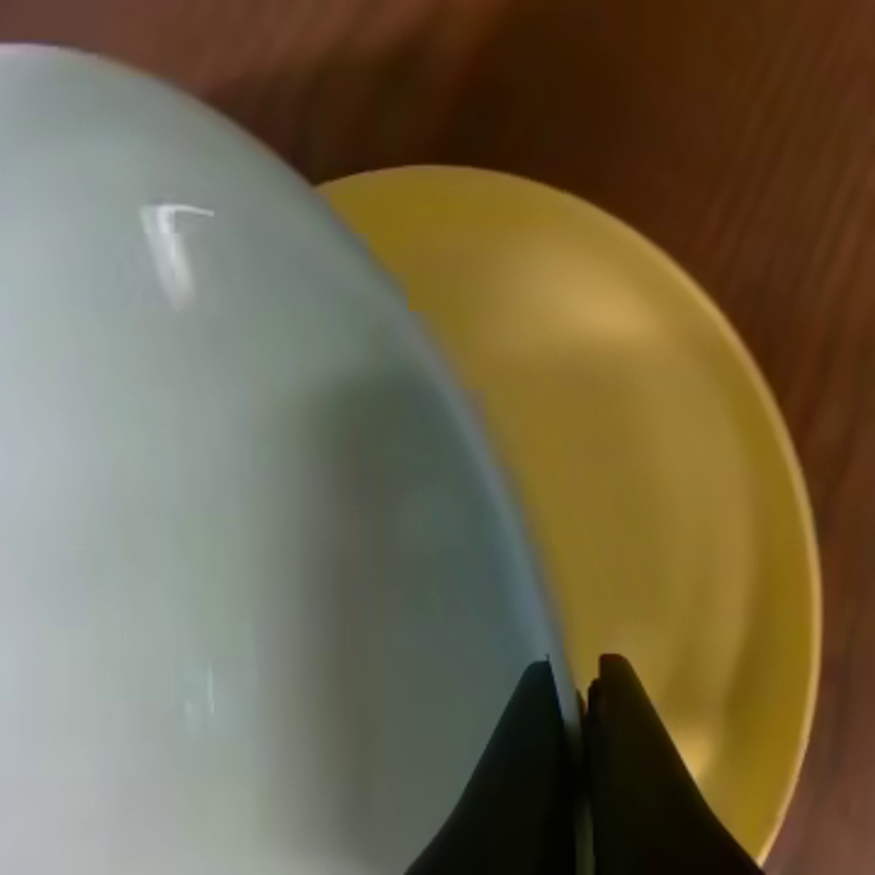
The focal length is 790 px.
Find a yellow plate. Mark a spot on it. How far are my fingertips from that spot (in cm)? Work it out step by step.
Where the fingertips would meet: pixel (555, 724), depth ≈ 9.5 cm
Yellow plate: pixel (589, 341), depth ≈ 16.9 cm
Forward = object depth - fingertip depth = 16.9 - 9.5 = 7.4 cm
Right of the fingertips ≈ 0.7 cm
Down from the fingertips ≈ -5.5 cm
Distance = √(forward² + right² + down²) = √(7.4² + 0.7² + (-5.5)²) = 9.2 cm
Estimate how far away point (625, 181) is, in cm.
17.9
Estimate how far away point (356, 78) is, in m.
0.212
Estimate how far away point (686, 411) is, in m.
0.161
